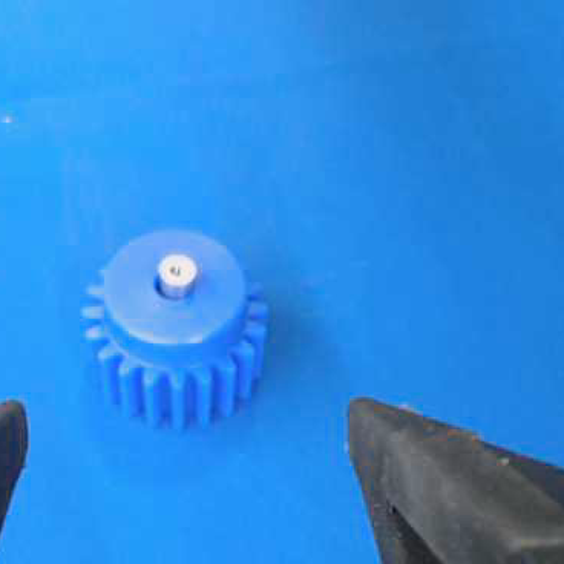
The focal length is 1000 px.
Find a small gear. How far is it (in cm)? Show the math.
Pixel: (177, 330)
Edges: (147, 234), (209, 420)
Size in pixels = √((209 − 147)² + (420 − 234)²) = 196 px
Actual size ≈ 6.8 cm
Distance = focal length × actual size / size in pixels = 1000 × 6.8 / 196 = 34.7 cm
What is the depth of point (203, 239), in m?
0.346
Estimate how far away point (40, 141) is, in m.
0.432
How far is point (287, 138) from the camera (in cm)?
43.5
